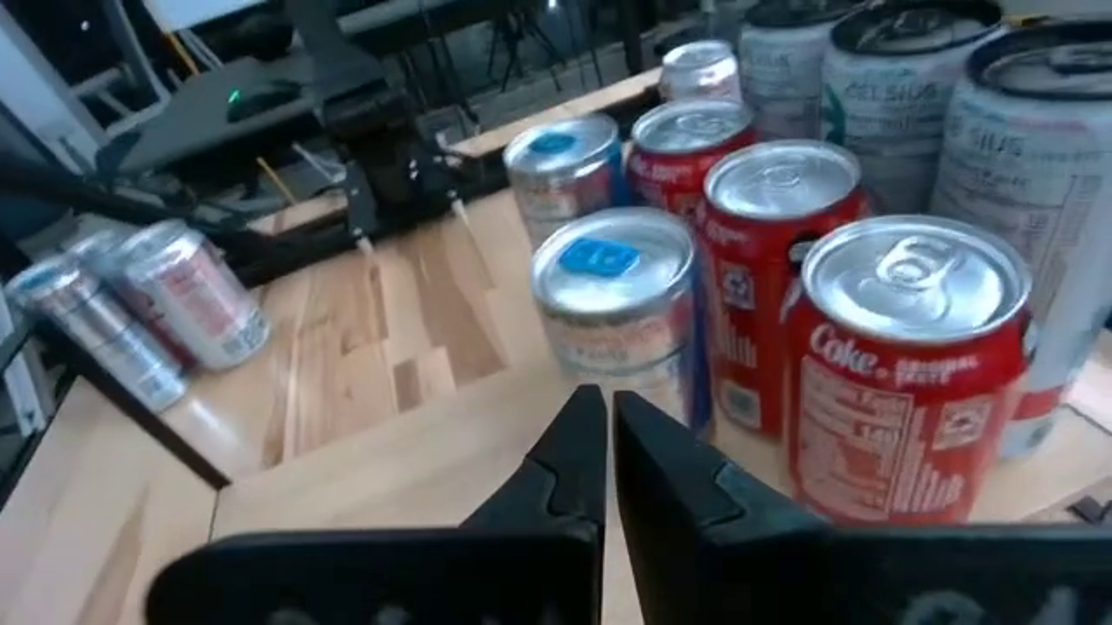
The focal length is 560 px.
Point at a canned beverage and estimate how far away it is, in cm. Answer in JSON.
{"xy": [1025, 167], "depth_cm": 15.3}
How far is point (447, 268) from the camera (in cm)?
54.0
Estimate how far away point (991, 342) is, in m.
0.137
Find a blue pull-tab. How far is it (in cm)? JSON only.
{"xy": [603, 259], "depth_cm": 17.5}
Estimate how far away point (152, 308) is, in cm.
44.7
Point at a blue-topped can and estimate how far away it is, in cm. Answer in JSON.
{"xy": [562, 157], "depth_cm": 23.9}
